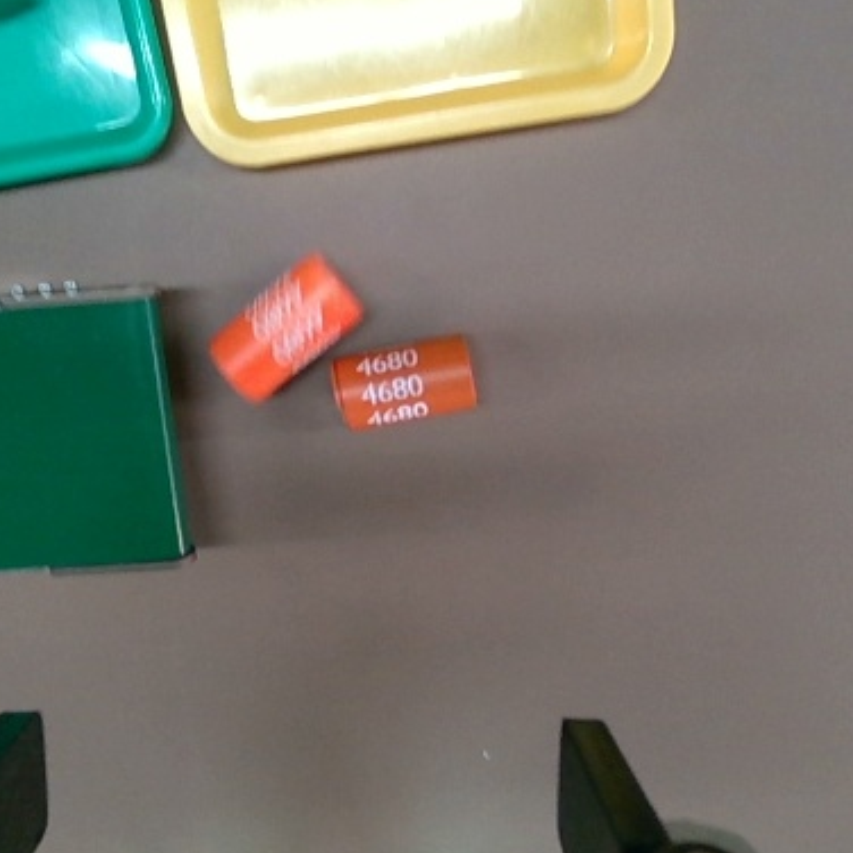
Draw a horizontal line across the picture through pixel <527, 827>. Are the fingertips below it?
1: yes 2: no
2: no
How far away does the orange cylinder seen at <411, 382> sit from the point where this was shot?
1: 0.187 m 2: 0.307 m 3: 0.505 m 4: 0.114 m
3: 0.505 m
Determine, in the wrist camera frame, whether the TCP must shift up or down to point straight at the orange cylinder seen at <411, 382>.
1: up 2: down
1: up
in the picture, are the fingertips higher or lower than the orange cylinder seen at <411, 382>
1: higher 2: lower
2: lower
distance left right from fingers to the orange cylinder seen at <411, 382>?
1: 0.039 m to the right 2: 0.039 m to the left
1: 0.039 m to the right
